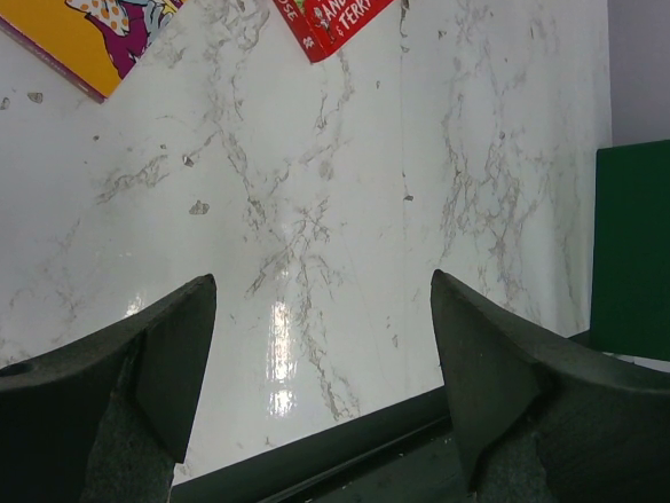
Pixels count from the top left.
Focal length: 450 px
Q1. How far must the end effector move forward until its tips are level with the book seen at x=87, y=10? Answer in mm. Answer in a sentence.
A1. Along where the gripper points, the separation between its tips and the book seen at x=87, y=10 is 109 mm.

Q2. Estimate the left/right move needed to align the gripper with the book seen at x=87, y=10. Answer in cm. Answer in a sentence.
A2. I need to move sideways to line up with the book seen at x=87, y=10, and the move is 9.9 cm left.

